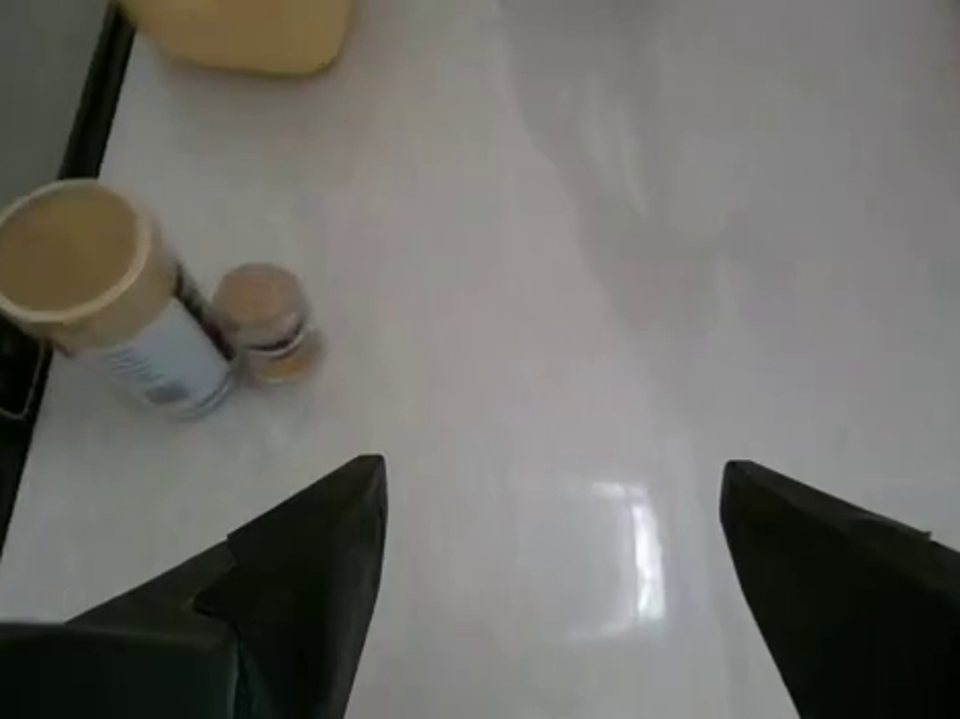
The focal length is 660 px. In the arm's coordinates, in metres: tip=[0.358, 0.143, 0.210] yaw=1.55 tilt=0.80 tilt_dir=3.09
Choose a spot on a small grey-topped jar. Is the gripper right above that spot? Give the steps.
Small grey-topped jar: at (266, 323)
Going straight down, the gripper lands at: (508, 607)
Offset right in the image ~ -0.106 m
Offset up in the image ~ 0.108 m
Image right, in the arm's axes = (cos(yaw), sin(yaw)) = (cos(1.55), sin(1.55)) = (0.021, 1.000)
Image up, in the arm's axes = (-sin(yaw), cos(yaw)) = (-1.000, 0.021)
Move = offset right * image right + offset up * image up = -0.106 * (0.021, 1.000) + 0.108 * (-1.000, 0.021) = (-0.110, -0.104) m
Goal = tip + move = (0.358, 0.143) + (-0.110, -0.104) = (0.248, 0.039) m
Distance to move = sqrt((-0.110)**2 + (-0.104)**2) = 0.151 m
Lined up (within 0.02 m)? 0.151 >= 0.02, so no
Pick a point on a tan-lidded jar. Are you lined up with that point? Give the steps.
Tan-lidded jar: at (97, 291)
Going straight down, the gripper lands at: (508, 607)
Offset right in the image ~ -0.148 m
Offset up in the image ~ 0.091 m
Image right, in the arm's axes = (cos(yaw), sin(yaw)) = (cos(1.55), sin(1.55)) = (0.021, 1.000)
Image up, in the arm's axes = (-sin(yaw), cos(yaw)) = (-1.000, 0.021)
Move = offset right * image right + offset up * image up = -0.148 * (0.021, 1.000) + 0.091 * (-1.000, 0.021) = (-0.094, -0.146) m
Goal = tip + move = (0.358, 0.143) + (-0.094, -0.146) = (0.264, -0.003) m
Distance to move = sqrt((-0.094)**2 + (-0.146)**2) = 0.174 m
Lined up (within 0.02 m)? 0.174 >= 0.02, so no
